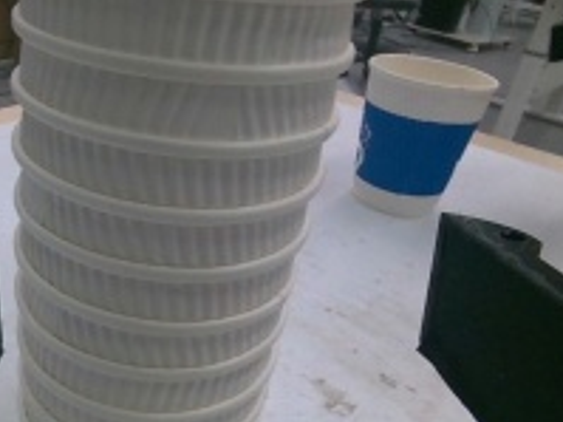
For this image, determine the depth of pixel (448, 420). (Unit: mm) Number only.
266

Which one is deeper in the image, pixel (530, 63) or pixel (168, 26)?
pixel (530, 63)

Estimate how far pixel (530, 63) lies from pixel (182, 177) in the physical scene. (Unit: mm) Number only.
2958

